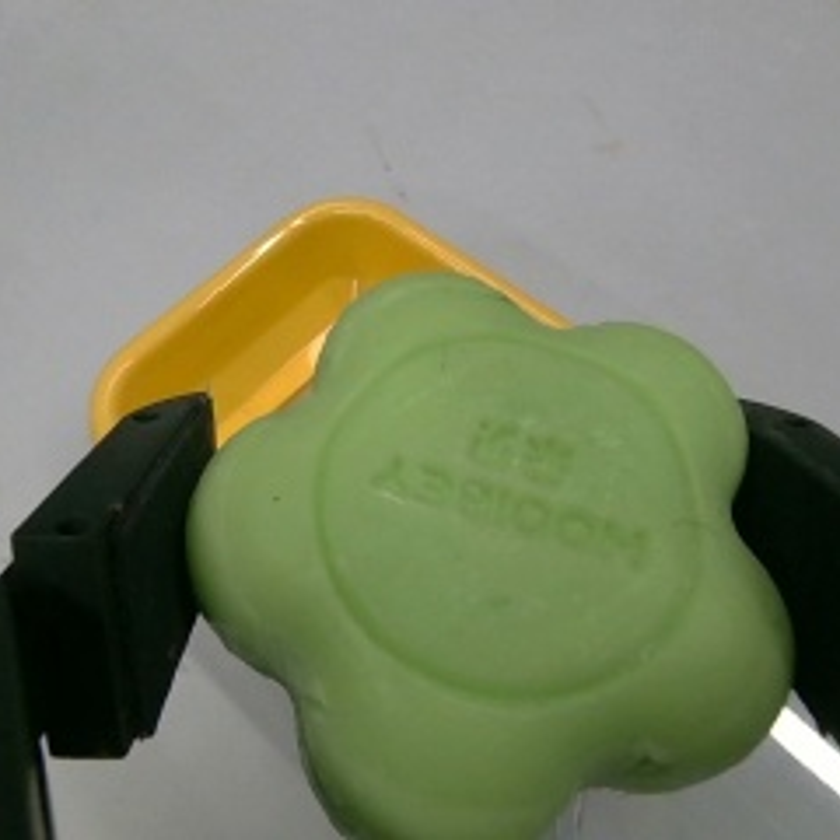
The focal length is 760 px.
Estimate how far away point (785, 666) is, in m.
0.067
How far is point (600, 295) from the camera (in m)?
0.221
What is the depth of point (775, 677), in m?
0.065
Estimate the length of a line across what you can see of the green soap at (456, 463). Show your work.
Physical size ~ 5.1 cm
Endpoints: (393, 282), (572, 797)
Size in the image = sqrt((572 - 393)**2 + (797 - 282)**2) = 545 px
